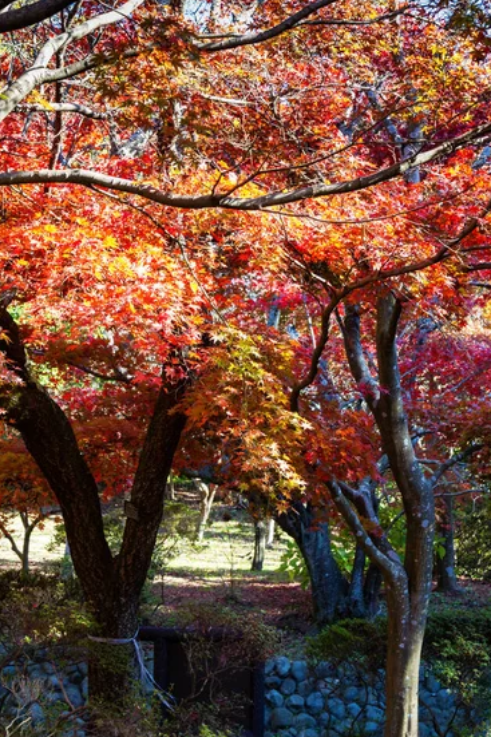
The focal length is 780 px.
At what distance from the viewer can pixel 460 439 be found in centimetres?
739

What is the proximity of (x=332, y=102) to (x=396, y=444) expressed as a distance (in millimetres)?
2794

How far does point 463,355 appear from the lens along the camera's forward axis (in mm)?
8408

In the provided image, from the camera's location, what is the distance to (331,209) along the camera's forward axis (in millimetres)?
5605

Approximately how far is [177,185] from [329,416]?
292 cm

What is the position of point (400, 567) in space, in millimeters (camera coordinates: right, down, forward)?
(1268, 1629, 6427)

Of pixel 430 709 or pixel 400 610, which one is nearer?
pixel 400 610

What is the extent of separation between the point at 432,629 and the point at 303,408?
275 cm

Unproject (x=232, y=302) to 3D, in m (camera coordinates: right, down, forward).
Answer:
(-0.12, -0.60, 7.11)

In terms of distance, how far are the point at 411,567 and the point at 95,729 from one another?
2.75 metres

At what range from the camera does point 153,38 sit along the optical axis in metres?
4.11

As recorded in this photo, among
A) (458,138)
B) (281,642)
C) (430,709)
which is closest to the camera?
(458,138)

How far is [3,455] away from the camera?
7479 millimetres

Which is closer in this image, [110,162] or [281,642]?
[110,162]

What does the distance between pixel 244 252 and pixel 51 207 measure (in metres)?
1.47

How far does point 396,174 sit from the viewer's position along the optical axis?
370cm

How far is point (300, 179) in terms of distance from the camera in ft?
19.0

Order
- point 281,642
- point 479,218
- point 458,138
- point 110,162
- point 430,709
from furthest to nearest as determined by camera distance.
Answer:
point 281,642, point 430,709, point 110,162, point 479,218, point 458,138

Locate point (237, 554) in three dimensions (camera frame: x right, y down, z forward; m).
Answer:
(-0.18, 4.20, 17.76)

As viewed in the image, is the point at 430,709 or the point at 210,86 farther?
the point at 430,709

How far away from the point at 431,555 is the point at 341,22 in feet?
13.6

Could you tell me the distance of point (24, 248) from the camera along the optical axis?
5295 mm

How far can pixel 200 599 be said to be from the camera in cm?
1247
